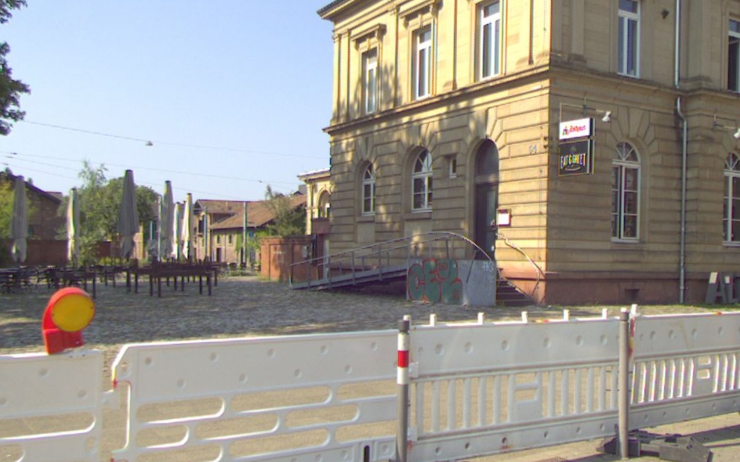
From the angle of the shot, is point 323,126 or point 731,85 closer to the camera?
point 731,85

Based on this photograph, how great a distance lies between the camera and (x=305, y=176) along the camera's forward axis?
4403 cm

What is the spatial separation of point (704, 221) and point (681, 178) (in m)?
1.43

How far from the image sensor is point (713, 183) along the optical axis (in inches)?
861

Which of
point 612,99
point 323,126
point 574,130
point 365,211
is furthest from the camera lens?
point 323,126

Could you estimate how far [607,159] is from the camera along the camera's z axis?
20465 mm

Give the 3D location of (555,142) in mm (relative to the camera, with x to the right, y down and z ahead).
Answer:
(4671, -2131, 19495)

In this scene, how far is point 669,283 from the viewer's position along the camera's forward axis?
21.6 m

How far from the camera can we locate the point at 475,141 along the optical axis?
73.0 ft

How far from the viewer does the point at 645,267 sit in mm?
21211

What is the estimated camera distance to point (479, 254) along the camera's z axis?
2240 cm

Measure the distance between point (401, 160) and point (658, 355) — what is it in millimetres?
19494

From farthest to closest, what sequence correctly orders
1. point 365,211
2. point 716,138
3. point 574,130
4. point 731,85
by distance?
1. point 365,211
2. point 731,85
3. point 716,138
4. point 574,130

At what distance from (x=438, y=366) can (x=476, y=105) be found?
17650 mm

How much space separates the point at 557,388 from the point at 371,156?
63.2ft

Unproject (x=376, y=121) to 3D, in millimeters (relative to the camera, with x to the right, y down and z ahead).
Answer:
(278, -3603, 26999)

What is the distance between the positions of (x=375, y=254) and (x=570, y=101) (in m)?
9.54

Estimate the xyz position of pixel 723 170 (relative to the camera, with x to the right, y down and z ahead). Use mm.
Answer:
(10153, -1672, 22089)

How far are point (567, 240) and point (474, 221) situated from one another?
3411 millimetres

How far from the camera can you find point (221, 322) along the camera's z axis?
15846 mm

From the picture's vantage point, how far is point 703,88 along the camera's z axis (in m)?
22.0

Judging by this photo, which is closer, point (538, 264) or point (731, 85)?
point (538, 264)

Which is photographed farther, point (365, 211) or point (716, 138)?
point (365, 211)
